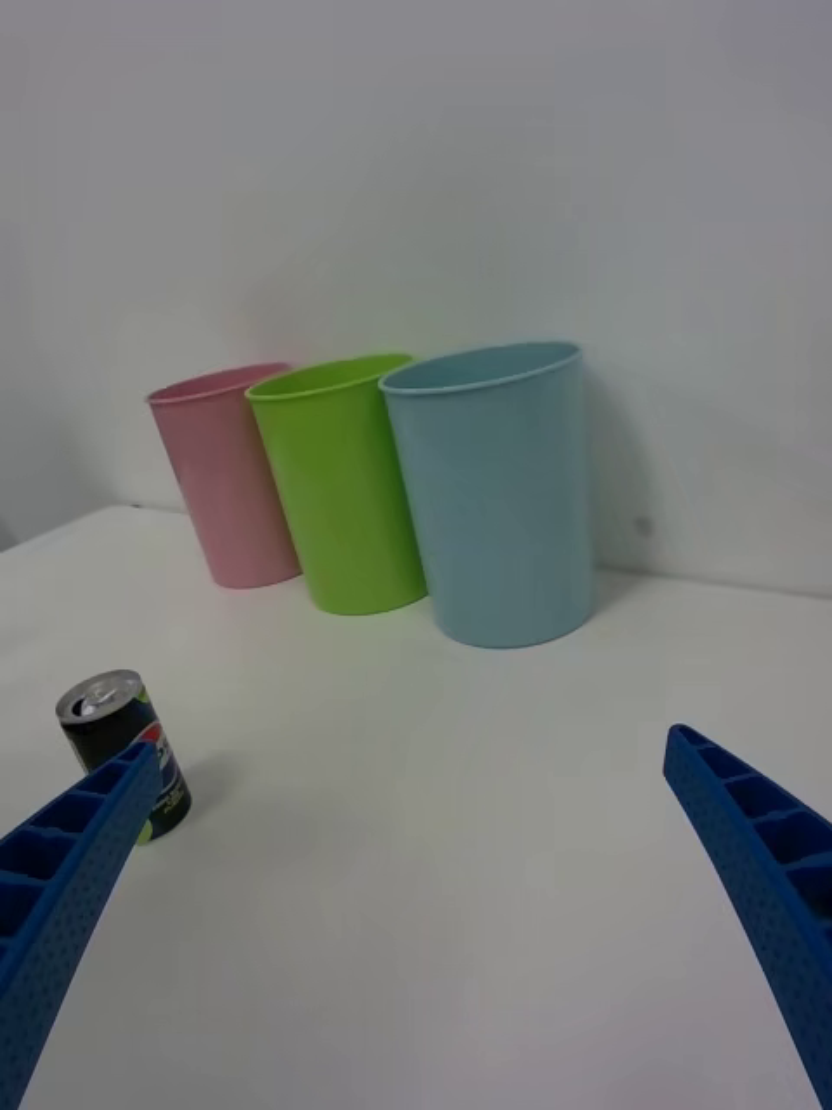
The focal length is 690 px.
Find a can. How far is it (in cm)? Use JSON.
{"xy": [99, 718], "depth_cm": 39.8}
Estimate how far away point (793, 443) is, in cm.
51.8
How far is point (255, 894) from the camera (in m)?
0.390
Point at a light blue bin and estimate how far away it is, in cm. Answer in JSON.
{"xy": [494, 469], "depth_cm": 50.3}
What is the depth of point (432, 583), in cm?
59.9
